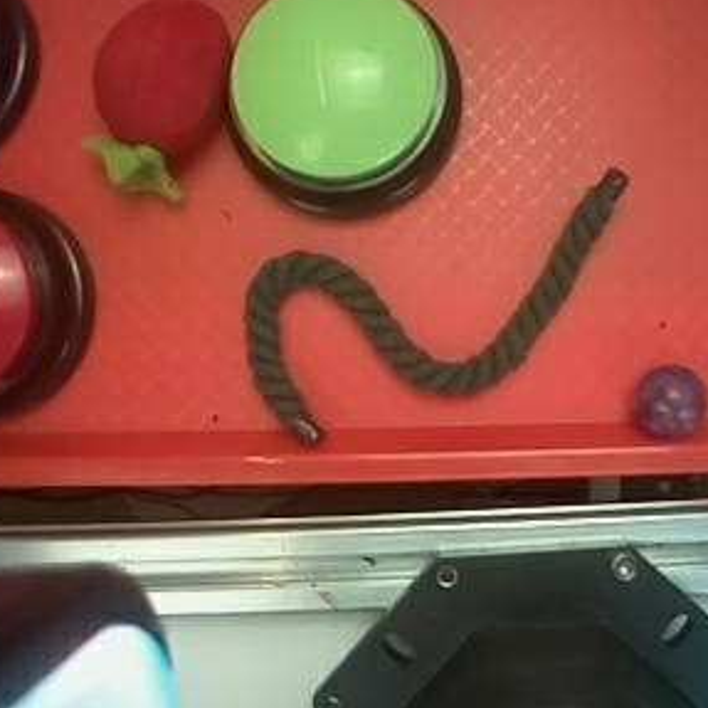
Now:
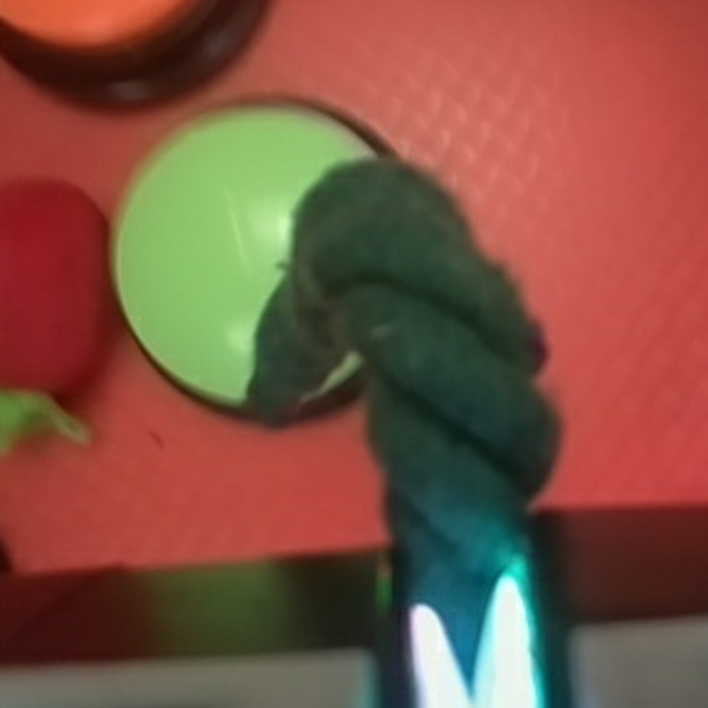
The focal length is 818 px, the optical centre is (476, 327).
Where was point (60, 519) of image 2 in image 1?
[140, 262]
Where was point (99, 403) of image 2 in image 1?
[193, 177]
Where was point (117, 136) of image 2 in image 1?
out of view
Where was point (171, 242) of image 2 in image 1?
[277, 51]
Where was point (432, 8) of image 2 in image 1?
out of view
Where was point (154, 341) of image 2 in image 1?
[249, 118]
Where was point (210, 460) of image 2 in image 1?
[263, 238]
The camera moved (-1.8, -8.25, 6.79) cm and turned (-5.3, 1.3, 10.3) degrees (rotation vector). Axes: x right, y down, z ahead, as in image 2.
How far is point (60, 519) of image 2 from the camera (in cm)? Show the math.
Same point in image 1: (140, 262)
Lens distortion: too large to triangulate
Depth ≈ 22.7 cm
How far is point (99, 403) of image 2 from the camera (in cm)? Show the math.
Same point in image 1: (193, 177)
Lens distortion: small
Without the rotation = (193, 177) rotated by (5.3, -1.3, -10.3) degrees = (137, 153)
Shift in y = 153 - 403 = -250 px
Pixels from centre = 153 - 327 = -174 px
Depth = (focal length · move down - pixels from centre · move ahead) / shift = (818 · (-8.25) - (-174) · 6.79) / (-250) = (-6748.5 - (-1181.46)) / (-250) = -5567.04 / (-250) = 22.3 cm
